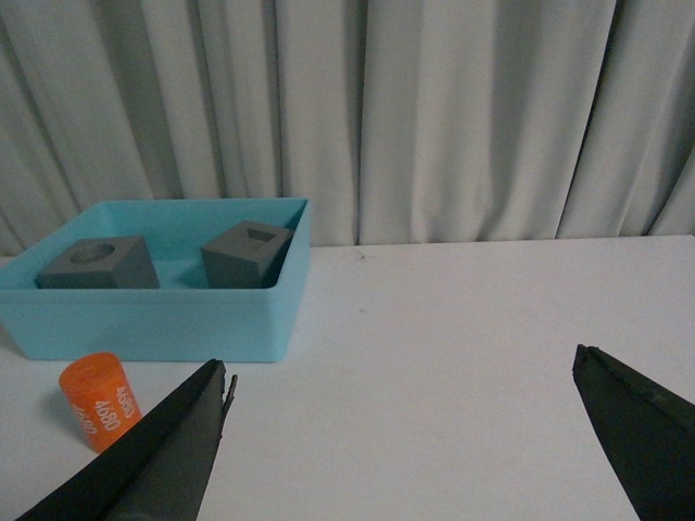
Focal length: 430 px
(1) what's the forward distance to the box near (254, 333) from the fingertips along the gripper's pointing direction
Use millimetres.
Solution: About 278 millimetres, forward only.
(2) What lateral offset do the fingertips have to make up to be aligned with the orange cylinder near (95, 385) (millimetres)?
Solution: It's 214 millimetres left.
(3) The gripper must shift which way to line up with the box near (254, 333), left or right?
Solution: Looks like left.
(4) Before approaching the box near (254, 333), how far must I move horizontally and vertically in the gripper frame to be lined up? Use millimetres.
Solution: It's 106 millimetres left and 217 millimetres down.
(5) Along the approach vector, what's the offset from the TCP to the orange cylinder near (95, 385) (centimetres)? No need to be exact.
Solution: 18 centimetres.
